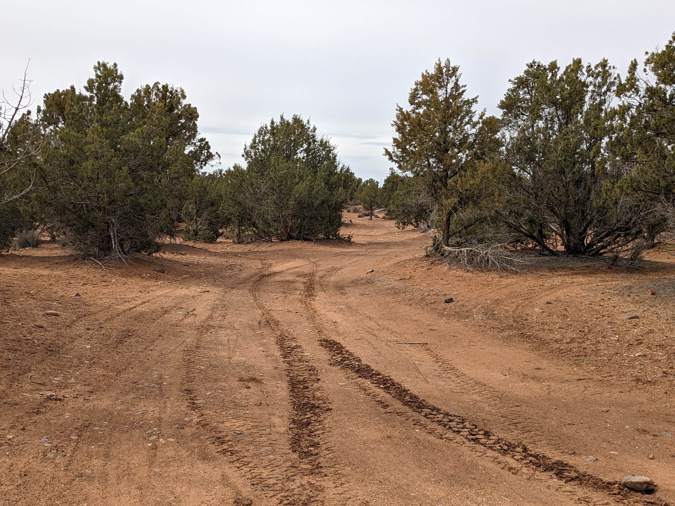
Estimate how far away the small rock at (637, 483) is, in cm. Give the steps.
Edge pixels: (621, 483), (654, 486)
Physical size ≈ 24.3 cm
Size in the image = √((654 - 621)² + (486 - 483)²) = 33 px
Focal length ≈ 500 px
Distance = focal length × physical size / size in the image = 500 × 24.3 / 33 = 368.2 cm
